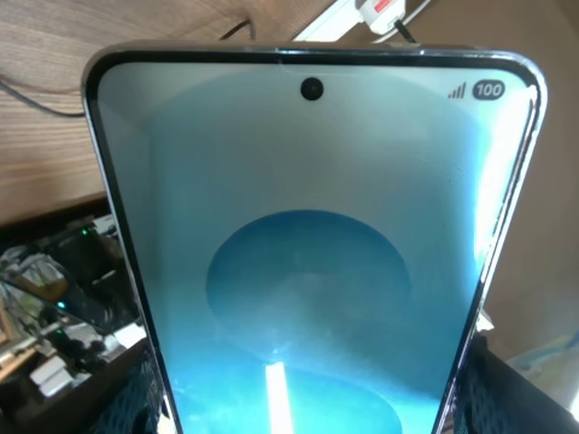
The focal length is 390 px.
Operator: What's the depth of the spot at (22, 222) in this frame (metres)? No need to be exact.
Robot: approximately 0.46 m
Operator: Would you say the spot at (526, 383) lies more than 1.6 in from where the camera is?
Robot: yes
